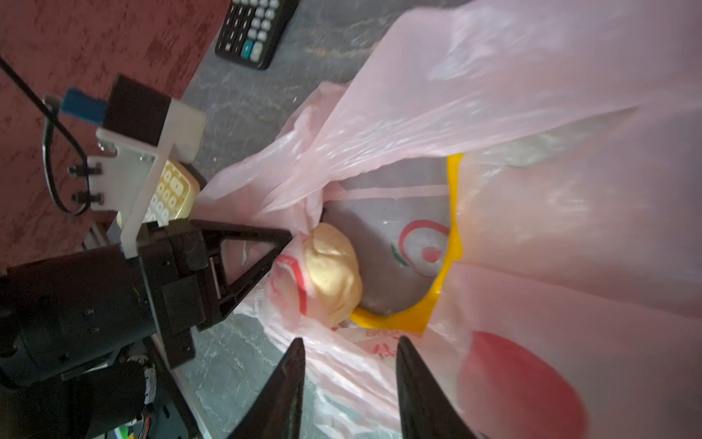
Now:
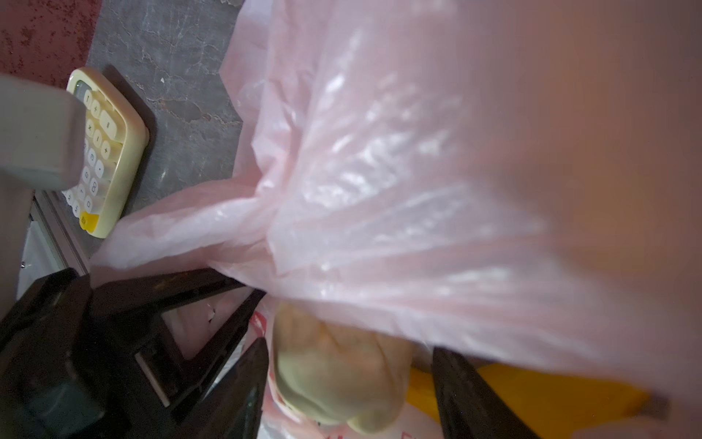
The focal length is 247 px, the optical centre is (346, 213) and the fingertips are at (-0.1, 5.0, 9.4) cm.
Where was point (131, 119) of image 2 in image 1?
[193, 183]
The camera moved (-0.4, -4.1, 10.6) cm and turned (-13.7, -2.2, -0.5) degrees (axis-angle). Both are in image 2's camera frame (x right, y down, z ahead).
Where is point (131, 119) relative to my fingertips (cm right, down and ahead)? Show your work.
In image 1: (193, 183)
Lens distortion: small
Without the rotation = (193, 183) rotated by (13.7, 2.2, 0.5) degrees = (198, 120)
Shift in x = 198 - 131 = 67 px
Pixels from centre = 198 - 346 = -148 px
Depth = (focal length · move right - pixels from centre · move ahead) / shift = (247 · (-0.4) - (-148) · 10.6) / 67 = (-98.8 - (-1568.8)) / 67 = 1470 / 67 = 21.9 cm
Right of the camera ≈ -19.1 cm
Down from the camera ≈ -7.8 cm
Offset = (right, down, depth) - fingertips = (-19.1, -7.8, 21.9) - (-0.1, 5.0, 9.4) = (-19.0, -12.8, 12.5) cm
Would the fingertips close on that exact spot? no
